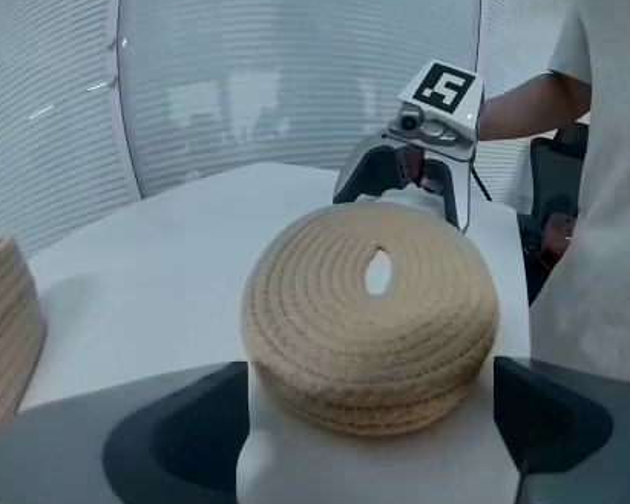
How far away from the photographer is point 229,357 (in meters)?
0.140

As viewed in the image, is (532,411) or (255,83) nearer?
(532,411)

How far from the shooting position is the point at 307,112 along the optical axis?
0.584m

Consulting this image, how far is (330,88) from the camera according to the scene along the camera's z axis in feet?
1.836

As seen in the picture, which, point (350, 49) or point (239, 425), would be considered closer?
point (239, 425)

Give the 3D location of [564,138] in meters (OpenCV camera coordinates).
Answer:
(1.272, -0.637, 0.679)

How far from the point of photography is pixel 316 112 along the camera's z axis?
58.8 centimetres

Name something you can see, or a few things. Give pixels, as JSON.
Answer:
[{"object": "lid", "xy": [371, 313]}]

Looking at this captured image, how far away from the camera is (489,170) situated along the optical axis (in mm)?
846

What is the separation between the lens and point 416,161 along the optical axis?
0.242m

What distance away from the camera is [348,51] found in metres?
0.512

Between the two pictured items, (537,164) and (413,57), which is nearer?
(413,57)

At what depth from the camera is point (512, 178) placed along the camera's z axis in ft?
2.959

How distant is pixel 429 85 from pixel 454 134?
0.060m

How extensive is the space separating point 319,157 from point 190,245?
49.5 cm

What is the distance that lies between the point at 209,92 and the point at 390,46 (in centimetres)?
50.8

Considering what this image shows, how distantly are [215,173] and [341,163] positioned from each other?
352 millimetres

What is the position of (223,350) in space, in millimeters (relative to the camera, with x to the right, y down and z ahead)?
(-59, 60, 142)
